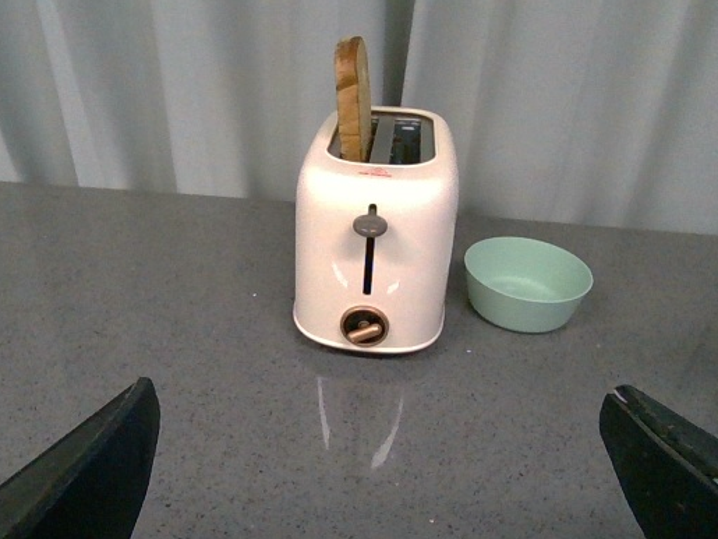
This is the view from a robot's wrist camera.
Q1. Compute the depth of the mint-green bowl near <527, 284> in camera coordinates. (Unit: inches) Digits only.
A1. 23.6

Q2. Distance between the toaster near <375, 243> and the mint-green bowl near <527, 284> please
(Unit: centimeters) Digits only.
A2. 25.2

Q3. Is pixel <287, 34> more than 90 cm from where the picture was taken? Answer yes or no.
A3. No

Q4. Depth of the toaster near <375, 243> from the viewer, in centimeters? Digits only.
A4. 41.3

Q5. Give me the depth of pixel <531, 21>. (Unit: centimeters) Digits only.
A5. 63.4

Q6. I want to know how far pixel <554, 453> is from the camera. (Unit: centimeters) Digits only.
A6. 40.4

